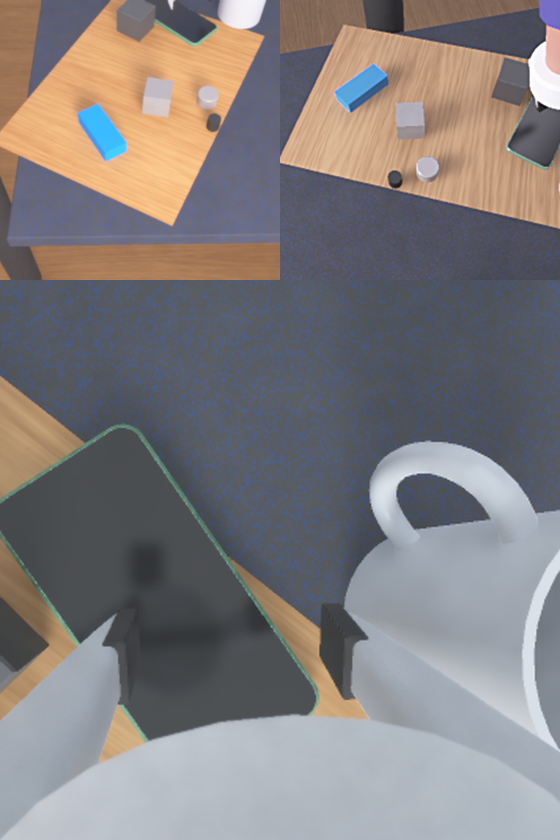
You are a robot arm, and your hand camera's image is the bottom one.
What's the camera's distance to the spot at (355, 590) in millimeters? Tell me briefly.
The spot at (355, 590) sits 208 mm from the camera.

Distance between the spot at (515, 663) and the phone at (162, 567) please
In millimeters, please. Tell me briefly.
The distance of the spot at (515, 663) from the phone at (162, 567) is about 123 mm.

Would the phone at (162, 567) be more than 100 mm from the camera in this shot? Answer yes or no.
yes

